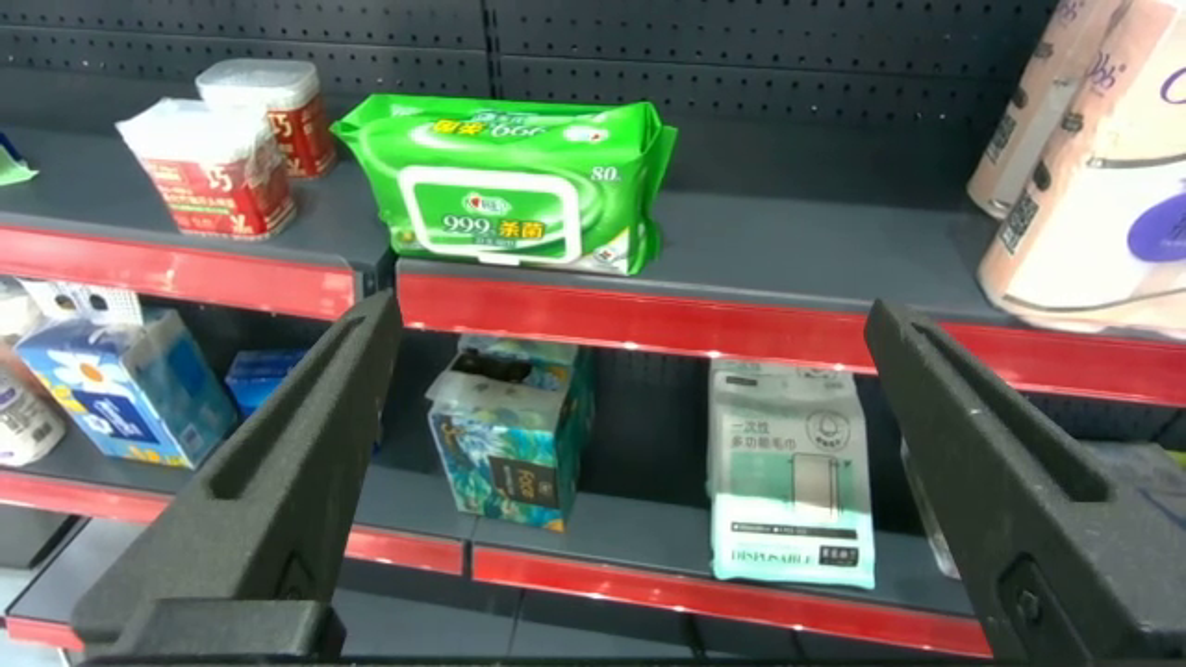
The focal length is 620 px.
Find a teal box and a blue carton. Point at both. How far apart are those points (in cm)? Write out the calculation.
Teal box: at (510, 436), depth ~ 58.3 cm
Blue carton: at (121, 380), depth ~ 63.4 cm
Gap in the image plane ~ 41.6 cm
Depth gap = 63.4 - 58.3 = 5.1 cm
Straight-line distance = sqrt(gap in the image plane**2 + depth gap**2) = sqrt(41.6**2 + 5.1**2) = 41.9 cm
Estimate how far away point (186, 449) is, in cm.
69.8
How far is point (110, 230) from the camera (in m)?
0.450
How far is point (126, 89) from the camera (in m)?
0.636
